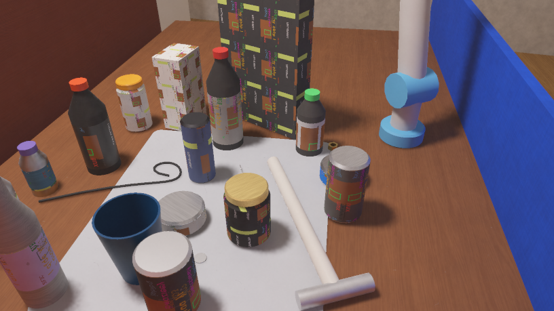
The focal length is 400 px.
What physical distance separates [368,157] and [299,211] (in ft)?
0.483

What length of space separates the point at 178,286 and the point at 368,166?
0.333 m

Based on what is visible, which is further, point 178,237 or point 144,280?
point 178,237

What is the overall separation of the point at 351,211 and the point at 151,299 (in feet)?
1.118

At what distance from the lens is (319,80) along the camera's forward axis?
1154mm

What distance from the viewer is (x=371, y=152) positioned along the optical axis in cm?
86.6

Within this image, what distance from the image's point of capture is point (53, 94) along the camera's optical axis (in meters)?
1.067

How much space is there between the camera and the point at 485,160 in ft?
2.596

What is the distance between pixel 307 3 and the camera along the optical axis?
29.40 inches

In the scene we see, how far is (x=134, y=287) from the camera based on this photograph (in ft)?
1.912

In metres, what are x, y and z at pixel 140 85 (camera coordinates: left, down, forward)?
(0.302, -0.156, 0.879)

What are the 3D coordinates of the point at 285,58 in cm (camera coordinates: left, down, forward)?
(-1.7, -19.5, 80.4)

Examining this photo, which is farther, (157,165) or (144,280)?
(157,165)

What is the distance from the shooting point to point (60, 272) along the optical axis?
0.562m

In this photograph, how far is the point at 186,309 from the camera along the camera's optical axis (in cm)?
52.5

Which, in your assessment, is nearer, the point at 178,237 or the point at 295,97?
the point at 178,237

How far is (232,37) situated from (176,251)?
52.2cm
